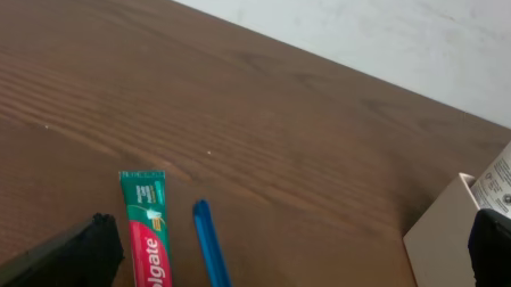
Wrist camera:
At which pixel can you see a Colgate toothpaste, and how far away, in cm? Not visible? Then just say "None".
(x=148, y=247), 23 centimetres
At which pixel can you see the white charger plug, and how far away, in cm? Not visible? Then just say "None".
None
